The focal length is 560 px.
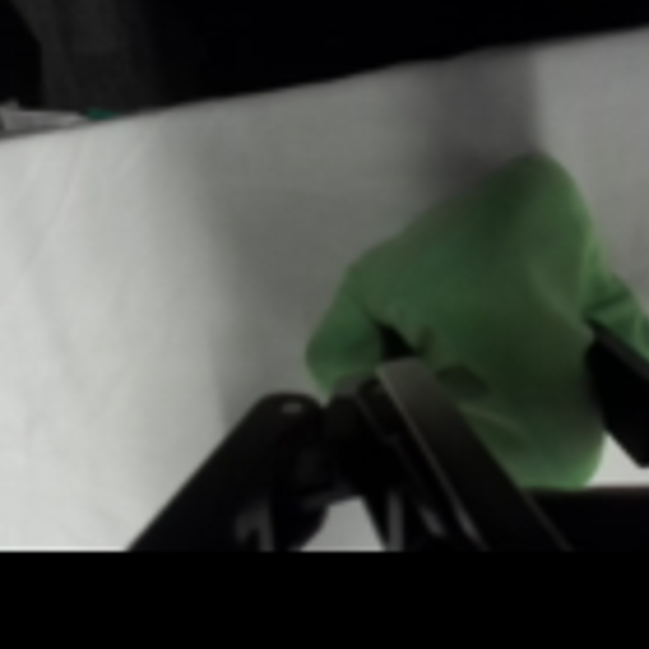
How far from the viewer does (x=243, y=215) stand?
0.552ft

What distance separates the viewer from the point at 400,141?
0.161m

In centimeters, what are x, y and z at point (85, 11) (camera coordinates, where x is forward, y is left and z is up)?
(101.8, 43.1, 57.0)

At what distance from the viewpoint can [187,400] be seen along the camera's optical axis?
183mm

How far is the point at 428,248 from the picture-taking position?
133mm

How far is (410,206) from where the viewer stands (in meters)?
0.165

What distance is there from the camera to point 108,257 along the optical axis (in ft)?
0.568

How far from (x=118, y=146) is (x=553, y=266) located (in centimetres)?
12.6

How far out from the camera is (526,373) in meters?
0.125

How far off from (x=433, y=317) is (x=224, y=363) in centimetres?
7.6

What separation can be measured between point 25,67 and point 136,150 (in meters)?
0.995

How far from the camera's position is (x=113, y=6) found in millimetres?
1013

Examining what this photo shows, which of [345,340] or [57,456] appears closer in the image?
[345,340]

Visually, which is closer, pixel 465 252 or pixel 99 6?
pixel 465 252

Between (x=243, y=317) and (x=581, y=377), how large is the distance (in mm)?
99

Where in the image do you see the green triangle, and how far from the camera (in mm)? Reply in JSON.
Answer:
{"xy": [493, 299], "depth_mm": 127}

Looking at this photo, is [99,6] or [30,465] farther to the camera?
[99,6]

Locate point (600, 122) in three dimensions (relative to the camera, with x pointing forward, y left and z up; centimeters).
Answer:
(15.7, -8.3, 6.1)
